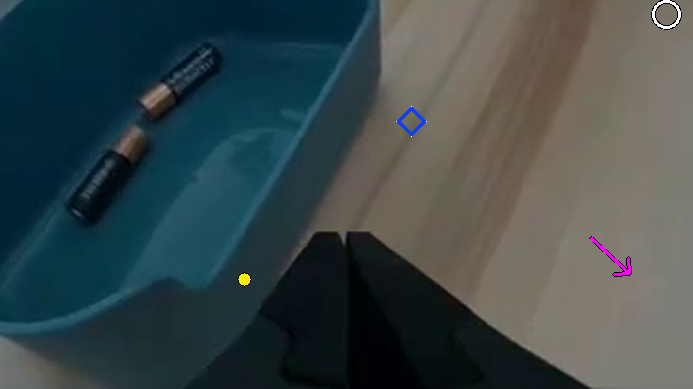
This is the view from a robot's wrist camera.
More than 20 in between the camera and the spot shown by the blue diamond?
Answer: no
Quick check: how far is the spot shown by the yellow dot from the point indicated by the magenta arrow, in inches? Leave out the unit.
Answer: 4.8
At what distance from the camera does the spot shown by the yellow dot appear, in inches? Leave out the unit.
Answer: 7.8
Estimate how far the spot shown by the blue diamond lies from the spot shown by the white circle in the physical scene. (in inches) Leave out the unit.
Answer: 4.7
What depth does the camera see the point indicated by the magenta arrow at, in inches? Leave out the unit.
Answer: 8.2
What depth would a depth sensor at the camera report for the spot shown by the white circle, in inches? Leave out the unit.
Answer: 10.9
